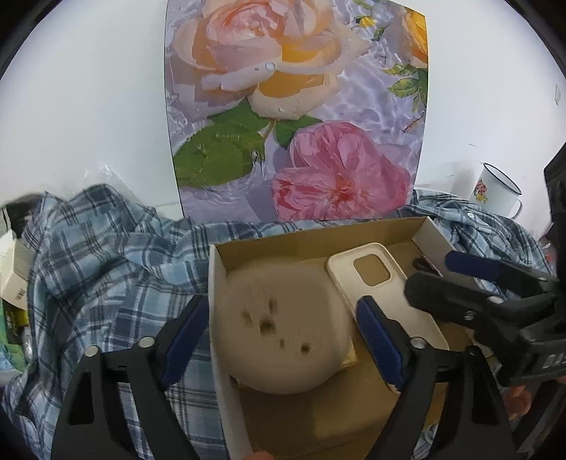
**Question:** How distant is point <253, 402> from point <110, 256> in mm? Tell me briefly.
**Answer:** About 202 mm.

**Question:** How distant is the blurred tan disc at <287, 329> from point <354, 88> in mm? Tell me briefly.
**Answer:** About 224 mm.

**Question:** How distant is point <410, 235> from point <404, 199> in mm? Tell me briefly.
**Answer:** About 55 mm.

